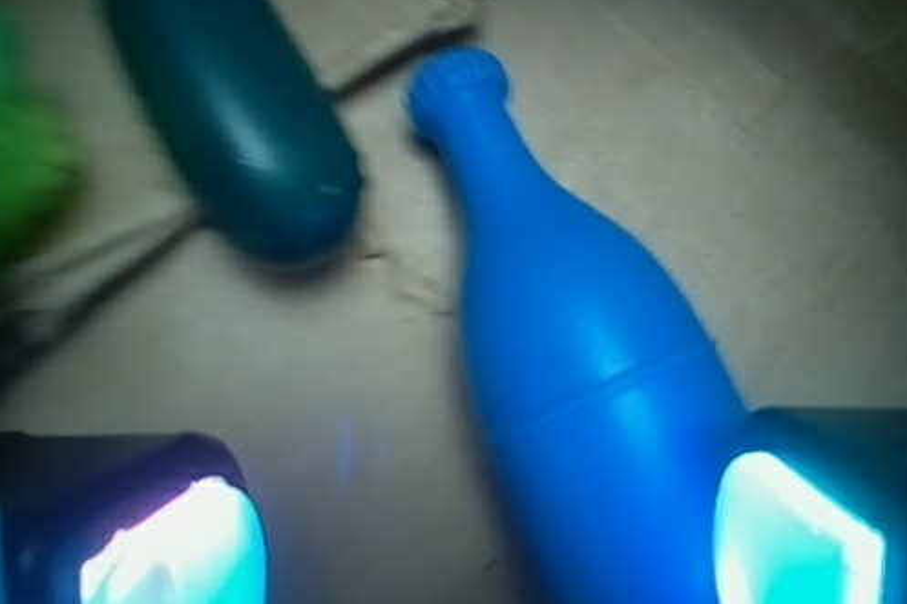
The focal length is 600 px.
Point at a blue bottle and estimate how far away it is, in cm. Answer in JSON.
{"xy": [610, 407], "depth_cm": 7.2}
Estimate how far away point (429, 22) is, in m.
0.10
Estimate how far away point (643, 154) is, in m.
0.10
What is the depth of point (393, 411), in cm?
9.8
